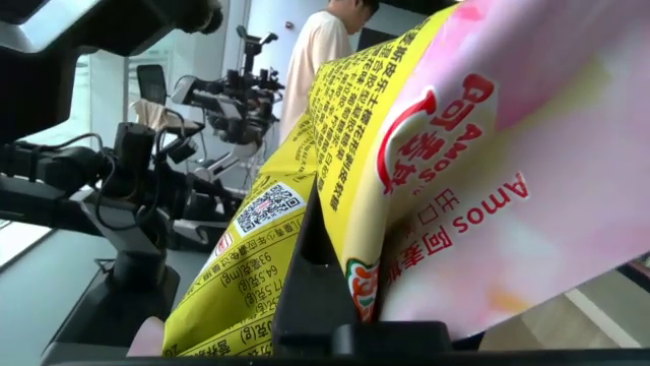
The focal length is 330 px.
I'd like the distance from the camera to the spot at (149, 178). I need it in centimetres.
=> 52.1 centimetres.
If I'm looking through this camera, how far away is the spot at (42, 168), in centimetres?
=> 47.9 centimetres.
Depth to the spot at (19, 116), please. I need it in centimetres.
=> 18.3 centimetres.
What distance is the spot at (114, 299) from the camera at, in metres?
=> 0.552 metres.
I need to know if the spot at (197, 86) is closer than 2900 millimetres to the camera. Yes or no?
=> Yes.
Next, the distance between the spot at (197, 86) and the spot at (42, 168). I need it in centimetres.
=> 114.4 centimetres.
